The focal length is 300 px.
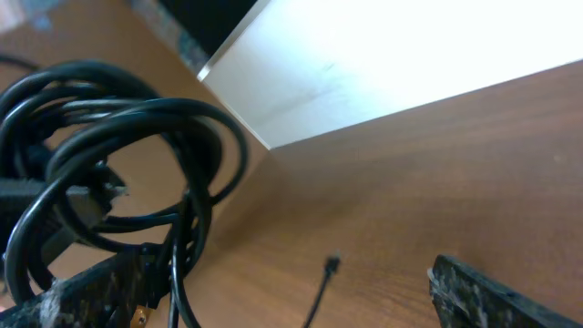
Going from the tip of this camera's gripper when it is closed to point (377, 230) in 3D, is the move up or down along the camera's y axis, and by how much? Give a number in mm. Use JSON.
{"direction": "down", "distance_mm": 72}

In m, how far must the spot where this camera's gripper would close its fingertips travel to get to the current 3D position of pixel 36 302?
0.063

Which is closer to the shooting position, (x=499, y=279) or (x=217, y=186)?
(x=499, y=279)

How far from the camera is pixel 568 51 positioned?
0.425 m

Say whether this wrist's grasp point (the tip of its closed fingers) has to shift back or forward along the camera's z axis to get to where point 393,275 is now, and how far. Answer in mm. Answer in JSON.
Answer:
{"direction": "forward", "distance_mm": 287}

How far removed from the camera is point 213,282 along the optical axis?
71.2 cm

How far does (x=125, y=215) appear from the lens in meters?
0.904

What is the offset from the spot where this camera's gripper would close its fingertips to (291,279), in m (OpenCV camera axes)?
(0.005, 0.170, 0.425)

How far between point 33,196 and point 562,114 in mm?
534

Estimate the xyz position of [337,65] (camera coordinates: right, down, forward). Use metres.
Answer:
(0.111, -0.224, 0.681)

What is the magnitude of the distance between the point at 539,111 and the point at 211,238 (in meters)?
0.851

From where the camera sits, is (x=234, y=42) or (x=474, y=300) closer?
(x=474, y=300)

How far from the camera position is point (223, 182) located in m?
1.077

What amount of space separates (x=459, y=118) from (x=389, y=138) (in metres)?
0.145

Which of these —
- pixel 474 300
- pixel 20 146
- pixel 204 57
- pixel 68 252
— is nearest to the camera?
pixel 474 300

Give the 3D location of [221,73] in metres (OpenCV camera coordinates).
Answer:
(-0.223, -0.295, 0.978)

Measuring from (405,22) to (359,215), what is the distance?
1.156ft

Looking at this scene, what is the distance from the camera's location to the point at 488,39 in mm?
469

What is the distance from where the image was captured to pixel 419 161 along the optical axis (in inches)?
19.94

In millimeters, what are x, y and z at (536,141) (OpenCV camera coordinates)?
(318, -27, 376)

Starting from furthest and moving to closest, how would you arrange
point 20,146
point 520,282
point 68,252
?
point 68,252 > point 520,282 > point 20,146

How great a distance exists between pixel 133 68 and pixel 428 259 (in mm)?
999

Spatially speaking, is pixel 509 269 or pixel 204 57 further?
pixel 204 57

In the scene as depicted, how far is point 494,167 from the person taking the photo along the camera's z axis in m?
0.394

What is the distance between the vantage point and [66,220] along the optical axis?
5.14 inches

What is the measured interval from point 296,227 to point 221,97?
0.657 metres

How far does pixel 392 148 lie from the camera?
23.25 inches
